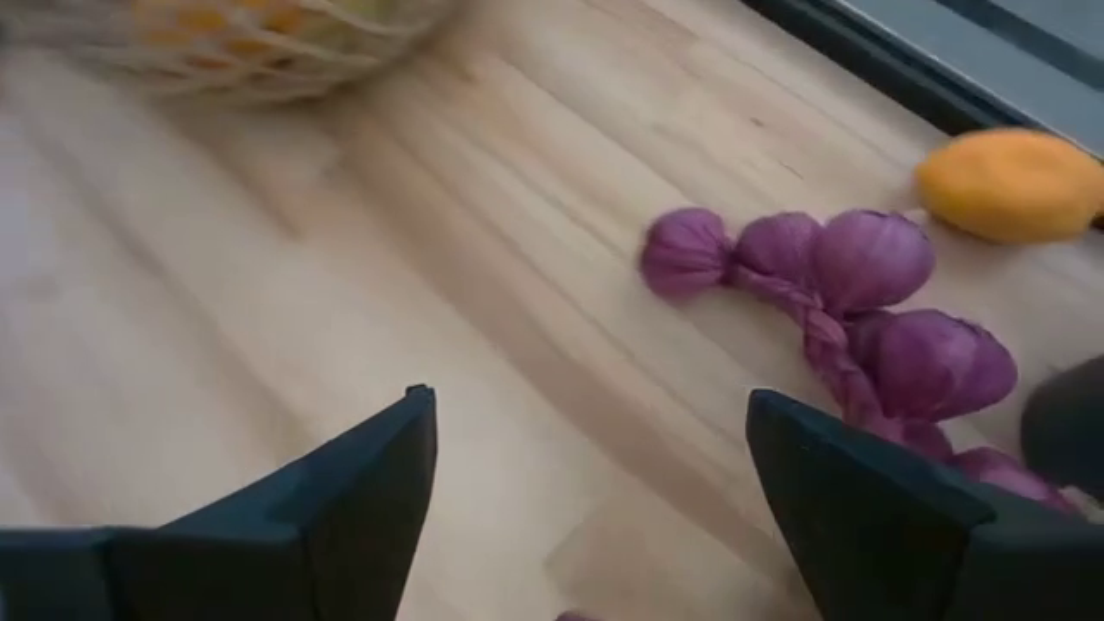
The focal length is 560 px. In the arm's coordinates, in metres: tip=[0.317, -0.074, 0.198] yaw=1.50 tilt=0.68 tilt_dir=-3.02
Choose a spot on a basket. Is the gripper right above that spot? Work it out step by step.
Basket: pixel (228, 50)
Where the gripper would land: (623, 463)
Gap right in the picture ≈ -0.187 m
Gap up in the picture ≈ 0.193 m
Picture right, in the arm's axes = (cos(yaw), sin(yaw)) = (cos(1.50), sin(1.50)) = (0.071, 0.997)
Picture up, in the arm's axes = (-sin(yaw), cos(yaw)) = (-0.997, 0.071)
Move = gap right × picture right + gap up × picture up = -0.187 × (0.071, 0.997) + 0.193 × (-0.997, 0.071) = (-0.206, -0.173) m
Target = tip + move = (0.317, -0.074) + (-0.206, -0.173) = (0.111, -0.247) m
Distance to move = √((-0.206)² + (-0.173)²) = 0.269 m
Lined up (within 0.02 m)? 0.269 ≥ 0.02, so no
